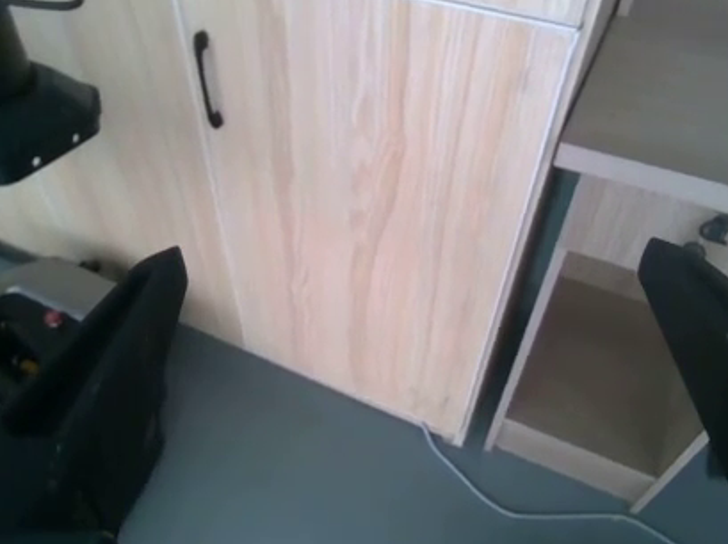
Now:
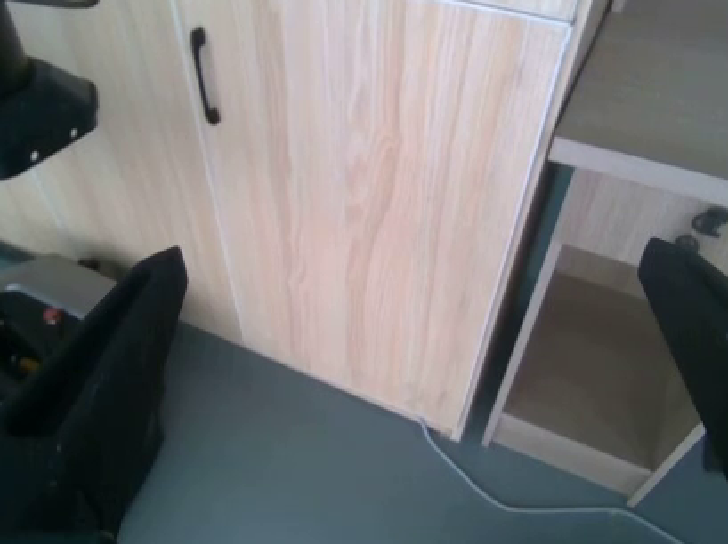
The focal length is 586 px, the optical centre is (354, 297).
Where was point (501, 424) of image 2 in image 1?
[503, 429]
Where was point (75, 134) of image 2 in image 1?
[77, 139]
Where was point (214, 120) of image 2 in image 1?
[217, 123]
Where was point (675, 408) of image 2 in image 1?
[680, 414]
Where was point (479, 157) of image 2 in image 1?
[484, 162]
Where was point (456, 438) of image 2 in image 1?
[458, 443]
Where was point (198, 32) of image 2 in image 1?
[201, 35]
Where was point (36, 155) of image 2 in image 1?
[38, 161]
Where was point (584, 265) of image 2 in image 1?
[589, 271]
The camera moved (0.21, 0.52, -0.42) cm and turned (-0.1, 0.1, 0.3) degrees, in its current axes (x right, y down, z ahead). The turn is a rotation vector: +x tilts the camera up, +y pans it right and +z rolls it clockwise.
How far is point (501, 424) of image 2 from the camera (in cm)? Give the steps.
Match in image 1: (503, 429)
Lens distortion: small
Corrected for the turn = (503, 429) rotated by (0.1, -0.1, -0.3) degrees = (503, 427)
Parallax in y = 427 - 424 = 3 px, too small to triangulate
Depth ≈ 104.7 cm
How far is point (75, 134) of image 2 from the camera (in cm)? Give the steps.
Match in image 1: (77, 139)
Lens distortion: small
Corrected for the turn = (77, 139) rotated by (0.1, -0.1, -0.3) degrees = (75, 139)
Parallax in y = 139 - 134 = 5 px, too small to triangulate
Depth ≈ 45.4 cm
